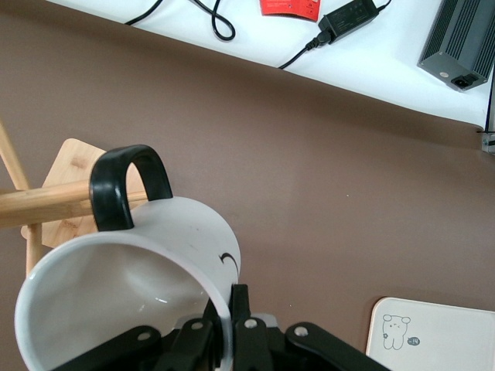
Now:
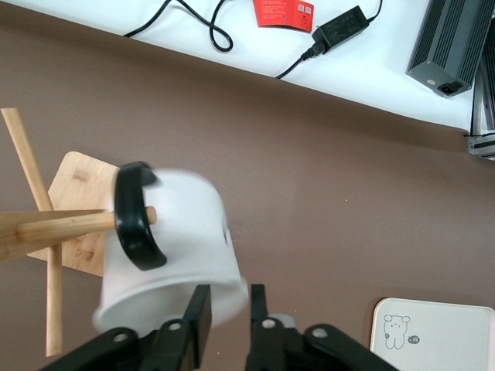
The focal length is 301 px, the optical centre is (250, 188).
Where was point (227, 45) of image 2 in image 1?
[229, 34]
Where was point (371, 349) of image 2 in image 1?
[368, 349]
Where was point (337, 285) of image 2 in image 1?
[335, 282]
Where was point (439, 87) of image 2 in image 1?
[453, 80]
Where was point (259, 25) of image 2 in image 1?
[263, 14]
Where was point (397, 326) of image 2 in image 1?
[396, 326]
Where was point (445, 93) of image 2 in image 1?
[459, 87]
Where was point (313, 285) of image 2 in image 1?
[310, 281]
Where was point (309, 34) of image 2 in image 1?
[315, 23]
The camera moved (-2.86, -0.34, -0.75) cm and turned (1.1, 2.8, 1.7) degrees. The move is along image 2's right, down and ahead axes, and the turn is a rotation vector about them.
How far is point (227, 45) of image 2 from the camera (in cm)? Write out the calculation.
In image 1: (229, 34)
Lens distortion: small
Corrected for the turn = (229, 34) rotated by (-1.1, -2.8, -1.7) degrees = (210, 41)
Shift in x = 210 - 227 = -17 px
Pixels from centre = 210 - 250 = -40 px
Depth = (focal length · move right - pixels from centre · move ahead) / shift = (301 · (-2.86) - (-40) · (-0.75)) / (-17) = (-860.86 - 30) / (-17) = -890.86 / (-17) = 52.4 cm
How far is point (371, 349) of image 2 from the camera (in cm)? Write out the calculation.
In image 1: (368, 349)
Lens distortion: small
Corrected for the turn = (368, 349) rotated by (-1.1, -2.8, -1.7) degrees = (357, 350)
Shift in x = 357 - 371 = -14 px
Pixels from centre = 357 - 250 = 107 px
Depth = (focal length · move right - pixels from centre · move ahead) / shift = (301 · (-2.86) - 107 · (-0.75)) / (-14) = (-860.86 - (-80.25)) / (-14) = -780.61 / (-14) = 55.8 cm
